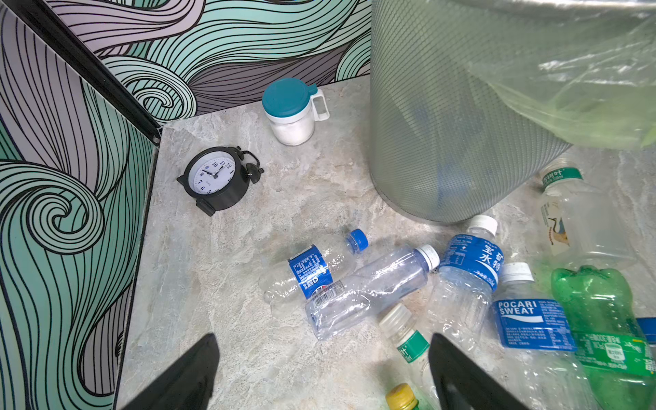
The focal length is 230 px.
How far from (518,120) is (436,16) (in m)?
0.095

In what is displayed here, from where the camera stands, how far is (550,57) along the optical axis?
117mm

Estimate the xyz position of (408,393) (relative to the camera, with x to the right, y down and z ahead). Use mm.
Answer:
(90, 181, 244)

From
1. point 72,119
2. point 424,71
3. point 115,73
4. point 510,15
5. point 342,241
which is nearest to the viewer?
point 510,15

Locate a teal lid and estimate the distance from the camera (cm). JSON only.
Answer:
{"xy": [291, 113], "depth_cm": 38.6}

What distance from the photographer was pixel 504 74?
13.6cm

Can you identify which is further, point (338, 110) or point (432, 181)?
point (338, 110)

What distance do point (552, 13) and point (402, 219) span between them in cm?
28.4

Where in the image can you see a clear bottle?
(369, 291)

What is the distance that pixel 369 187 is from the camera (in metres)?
0.399

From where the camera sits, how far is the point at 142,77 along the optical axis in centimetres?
46.3

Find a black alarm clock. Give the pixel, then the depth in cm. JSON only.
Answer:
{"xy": [215, 177], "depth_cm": 41.4}

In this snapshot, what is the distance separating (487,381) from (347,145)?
40.7cm

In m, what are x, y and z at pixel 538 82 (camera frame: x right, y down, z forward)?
(0.122, -0.068, 0.130)

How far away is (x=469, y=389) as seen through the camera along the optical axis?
0.226 ft

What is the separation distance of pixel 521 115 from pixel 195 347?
22.9cm

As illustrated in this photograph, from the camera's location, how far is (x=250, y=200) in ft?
1.364

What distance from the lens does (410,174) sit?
0.957 ft

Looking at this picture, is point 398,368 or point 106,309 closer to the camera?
point 398,368

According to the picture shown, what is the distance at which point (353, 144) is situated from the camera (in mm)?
440
